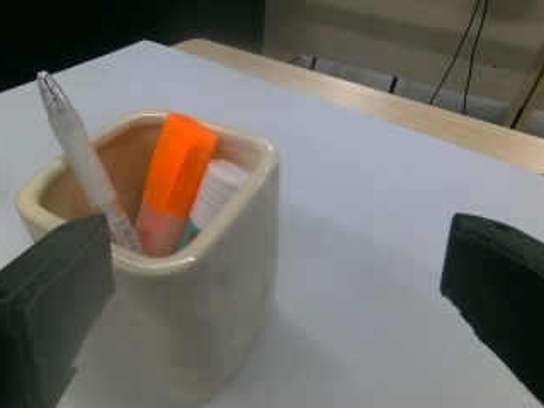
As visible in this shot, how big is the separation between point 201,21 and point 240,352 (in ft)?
3.596

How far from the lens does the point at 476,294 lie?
0.280 ft

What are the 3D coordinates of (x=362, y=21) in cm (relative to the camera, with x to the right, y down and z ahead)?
(32.6, -65.9, 135.3)

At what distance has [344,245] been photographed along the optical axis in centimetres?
25.3

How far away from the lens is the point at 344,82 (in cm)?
48.4

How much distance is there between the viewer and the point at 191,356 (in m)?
0.137

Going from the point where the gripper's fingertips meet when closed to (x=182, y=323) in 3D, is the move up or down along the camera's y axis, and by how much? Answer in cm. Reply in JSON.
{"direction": "down", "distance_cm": 3.3}

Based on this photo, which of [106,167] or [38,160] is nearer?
[106,167]

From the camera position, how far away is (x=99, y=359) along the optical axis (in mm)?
190

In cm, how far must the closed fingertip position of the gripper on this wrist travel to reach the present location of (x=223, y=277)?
2.8

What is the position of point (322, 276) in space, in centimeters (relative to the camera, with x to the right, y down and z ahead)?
(3.1, 4.5, 23.4)

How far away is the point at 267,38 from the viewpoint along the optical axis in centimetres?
160.1

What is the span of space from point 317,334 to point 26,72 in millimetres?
875

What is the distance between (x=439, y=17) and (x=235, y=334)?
1356 millimetres

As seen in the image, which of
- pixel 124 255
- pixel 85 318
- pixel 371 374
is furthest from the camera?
pixel 371 374

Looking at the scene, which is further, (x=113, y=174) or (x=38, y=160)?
(x=38, y=160)

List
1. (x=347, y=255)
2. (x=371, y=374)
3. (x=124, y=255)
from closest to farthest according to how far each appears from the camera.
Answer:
(x=124, y=255) < (x=371, y=374) < (x=347, y=255)

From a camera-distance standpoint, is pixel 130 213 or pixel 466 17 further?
pixel 466 17

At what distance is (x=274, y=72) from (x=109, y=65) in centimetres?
22.3

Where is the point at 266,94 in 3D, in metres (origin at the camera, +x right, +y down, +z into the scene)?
(-0.007, -0.123, 0.414)

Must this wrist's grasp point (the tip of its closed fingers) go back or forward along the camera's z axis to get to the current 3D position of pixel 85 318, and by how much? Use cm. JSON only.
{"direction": "back", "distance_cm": 3.8}

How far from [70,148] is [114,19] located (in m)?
0.902

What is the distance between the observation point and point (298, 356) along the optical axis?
7.70 inches

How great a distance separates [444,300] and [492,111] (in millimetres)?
1372

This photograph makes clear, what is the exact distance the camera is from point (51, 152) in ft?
1.080

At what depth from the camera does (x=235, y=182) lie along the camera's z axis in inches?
5.63

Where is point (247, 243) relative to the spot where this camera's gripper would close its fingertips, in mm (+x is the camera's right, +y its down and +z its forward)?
(-9, 8, 21)
